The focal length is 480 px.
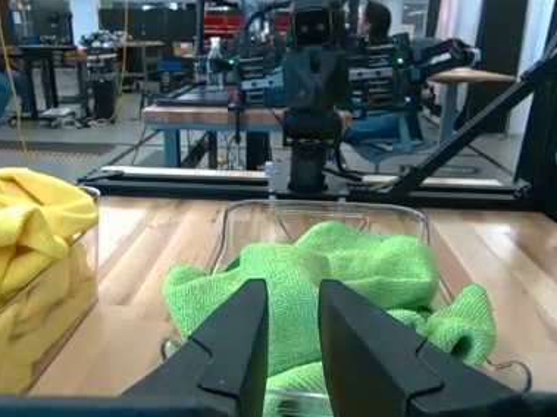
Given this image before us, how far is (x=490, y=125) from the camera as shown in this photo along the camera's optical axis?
2.307 feet

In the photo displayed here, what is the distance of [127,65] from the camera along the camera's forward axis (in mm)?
4433

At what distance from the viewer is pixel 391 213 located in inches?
27.95

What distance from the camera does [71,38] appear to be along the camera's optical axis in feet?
14.238

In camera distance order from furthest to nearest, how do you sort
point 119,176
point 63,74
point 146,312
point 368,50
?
1. point 63,74
2. point 119,176
3. point 368,50
4. point 146,312

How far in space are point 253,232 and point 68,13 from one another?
14.701 ft

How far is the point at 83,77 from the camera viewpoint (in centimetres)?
447.8

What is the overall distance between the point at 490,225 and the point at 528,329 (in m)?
0.272

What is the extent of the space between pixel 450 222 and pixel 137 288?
0.449m

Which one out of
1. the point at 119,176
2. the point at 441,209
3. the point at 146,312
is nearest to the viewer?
the point at 146,312

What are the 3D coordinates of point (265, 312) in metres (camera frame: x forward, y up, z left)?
(0.090, -0.020, 0.003)

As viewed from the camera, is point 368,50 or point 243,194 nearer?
point 368,50

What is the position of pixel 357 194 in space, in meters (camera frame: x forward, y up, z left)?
(0.747, 0.021, -0.122)

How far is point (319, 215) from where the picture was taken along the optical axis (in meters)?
0.692

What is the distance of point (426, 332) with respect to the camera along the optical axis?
0.255m

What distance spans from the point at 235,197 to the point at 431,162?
0.305 metres

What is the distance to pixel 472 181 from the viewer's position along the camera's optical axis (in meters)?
0.821

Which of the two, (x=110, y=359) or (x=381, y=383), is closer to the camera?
(x=381, y=383)

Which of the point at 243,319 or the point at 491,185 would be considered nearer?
the point at 243,319

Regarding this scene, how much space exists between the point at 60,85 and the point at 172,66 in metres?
1.146

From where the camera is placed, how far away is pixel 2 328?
29.1cm

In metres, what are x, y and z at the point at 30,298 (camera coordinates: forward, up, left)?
(0.325, -0.064, 0.176)

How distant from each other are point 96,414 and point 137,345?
0.386 metres
